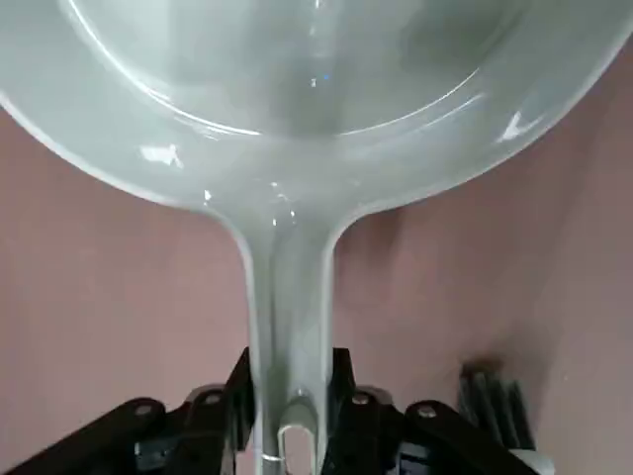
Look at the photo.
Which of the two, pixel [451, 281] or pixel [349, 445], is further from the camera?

pixel [451, 281]

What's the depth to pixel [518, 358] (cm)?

22.7 cm

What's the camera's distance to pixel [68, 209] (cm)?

20.9 cm

